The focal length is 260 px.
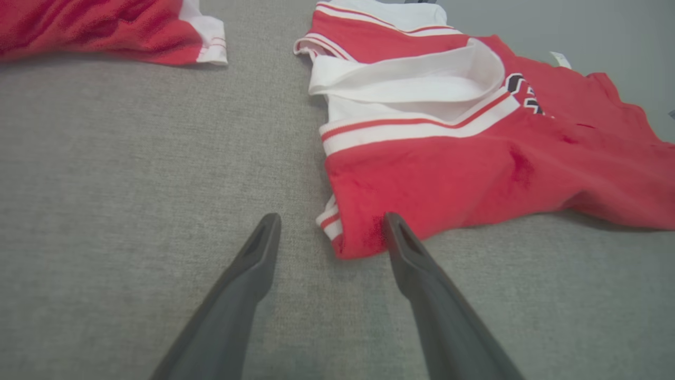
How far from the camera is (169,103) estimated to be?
5.45 inches

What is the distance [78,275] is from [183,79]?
4.54 inches

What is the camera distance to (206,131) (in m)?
0.14

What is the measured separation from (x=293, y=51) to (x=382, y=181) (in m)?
0.13

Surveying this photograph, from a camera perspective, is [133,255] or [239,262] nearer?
[239,262]

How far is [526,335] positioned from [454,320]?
10.7 centimetres

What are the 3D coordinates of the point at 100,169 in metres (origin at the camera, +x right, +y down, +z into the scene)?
(-0.109, -0.014, 0.114)

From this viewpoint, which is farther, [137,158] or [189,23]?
[189,23]

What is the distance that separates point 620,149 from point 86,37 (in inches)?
15.33

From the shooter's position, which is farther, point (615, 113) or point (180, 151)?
point (615, 113)

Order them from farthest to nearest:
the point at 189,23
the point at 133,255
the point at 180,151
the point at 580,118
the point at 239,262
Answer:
1. the point at 580,118
2. the point at 189,23
3. the point at 180,151
4. the point at 133,255
5. the point at 239,262

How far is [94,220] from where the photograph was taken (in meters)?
0.10

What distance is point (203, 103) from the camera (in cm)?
14.4

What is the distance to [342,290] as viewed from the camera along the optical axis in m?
0.12

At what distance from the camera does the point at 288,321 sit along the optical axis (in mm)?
108

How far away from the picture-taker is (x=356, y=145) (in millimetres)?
121

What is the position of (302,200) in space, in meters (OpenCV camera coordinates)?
(-0.018, 0.000, 0.131)

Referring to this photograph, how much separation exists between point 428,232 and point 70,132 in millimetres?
182

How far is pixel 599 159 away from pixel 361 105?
18.7cm

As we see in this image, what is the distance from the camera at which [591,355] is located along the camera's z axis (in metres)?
0.14

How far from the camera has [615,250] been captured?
174 mm

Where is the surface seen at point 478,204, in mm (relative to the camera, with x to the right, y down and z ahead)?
(78, 2, 142)

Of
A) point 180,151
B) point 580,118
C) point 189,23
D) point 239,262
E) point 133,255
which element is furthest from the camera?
point 580,118
